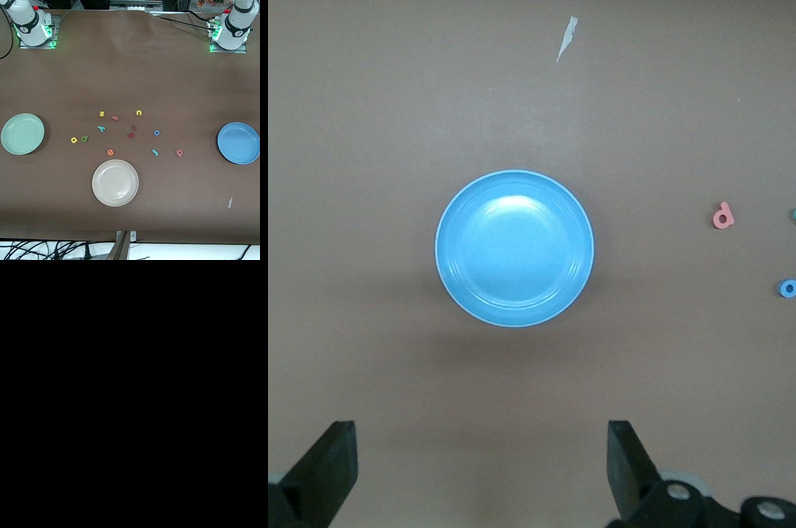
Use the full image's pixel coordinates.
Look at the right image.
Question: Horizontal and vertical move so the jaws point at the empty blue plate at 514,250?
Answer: right: 1.6 cm / up: 5.2 cm

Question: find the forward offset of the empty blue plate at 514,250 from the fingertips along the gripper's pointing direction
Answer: 39.4 cm

